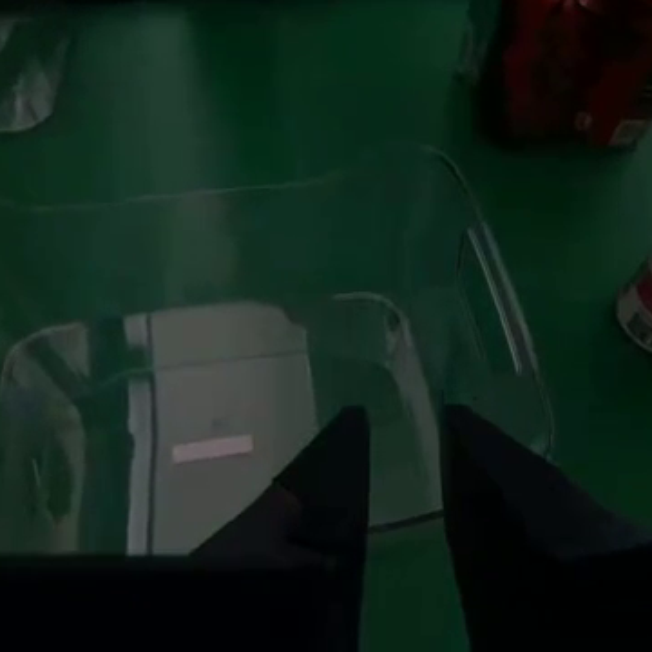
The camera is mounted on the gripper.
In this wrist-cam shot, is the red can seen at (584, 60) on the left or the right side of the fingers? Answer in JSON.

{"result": "right"}

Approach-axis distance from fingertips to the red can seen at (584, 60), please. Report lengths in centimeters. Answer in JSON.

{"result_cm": 30.5}

